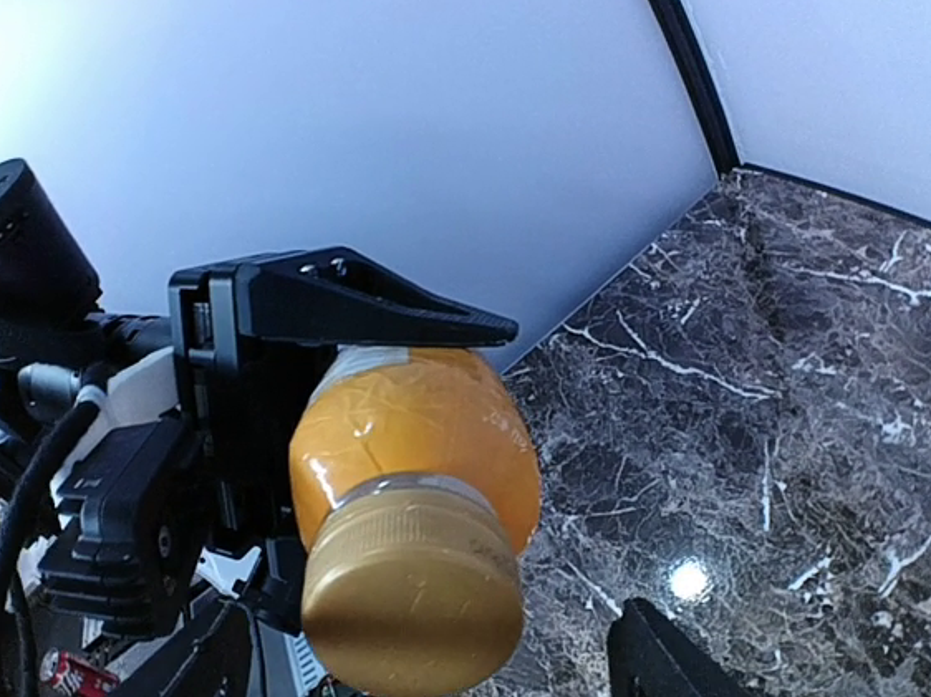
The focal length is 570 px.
<question>How would the gripper need to translate, in its own coordinates, for its tips to touch the cap at x=410, y=598 in meters?</question>
<answer>0.004 meters left, 0.013 meters up, 0.002 meters back</answer>
<question>How far across, left or right, is the small bottle at x=414, y=459 from the jaws in meters?</question>
<answer>0.004 meters left</answer>
<question>Along the line the hand is pointing, how far ahead of the fingertips does the small bottle at x=414, y=459 lie in meters?</question>
<answer>0.030 meters</answer>
<question>What's the end-effector-frame vertical offset between the gripper's line and the small bottle at x=414, y=459 in meters?</question>
<answer>0.017 meters up</answer>
